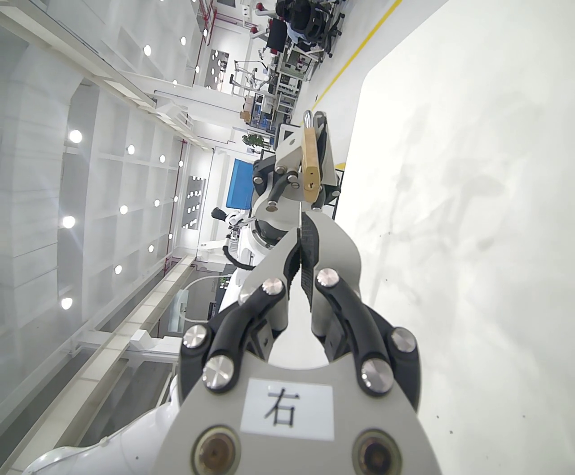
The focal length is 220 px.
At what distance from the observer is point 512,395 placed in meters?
0.149

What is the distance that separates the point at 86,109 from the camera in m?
3.240

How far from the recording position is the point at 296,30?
10.474ft

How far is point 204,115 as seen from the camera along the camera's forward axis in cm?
484.7

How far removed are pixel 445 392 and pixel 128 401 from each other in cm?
571.6

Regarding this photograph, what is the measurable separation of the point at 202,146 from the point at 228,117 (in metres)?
1.748

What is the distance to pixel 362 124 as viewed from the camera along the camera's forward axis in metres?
0.469

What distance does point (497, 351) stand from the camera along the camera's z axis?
0.553 ft

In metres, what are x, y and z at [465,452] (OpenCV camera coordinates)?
(0.162, 0.201, 0.173)

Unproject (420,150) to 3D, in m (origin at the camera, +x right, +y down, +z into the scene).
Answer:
(0.184, -0.113, 0.291)

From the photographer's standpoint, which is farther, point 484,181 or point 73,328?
point 73,328

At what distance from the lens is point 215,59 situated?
611.2 cm

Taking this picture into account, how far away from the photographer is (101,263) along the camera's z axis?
4.112m

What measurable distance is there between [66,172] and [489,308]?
481.7 cm

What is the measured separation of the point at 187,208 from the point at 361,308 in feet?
23.974

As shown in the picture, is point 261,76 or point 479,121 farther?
point 261,76
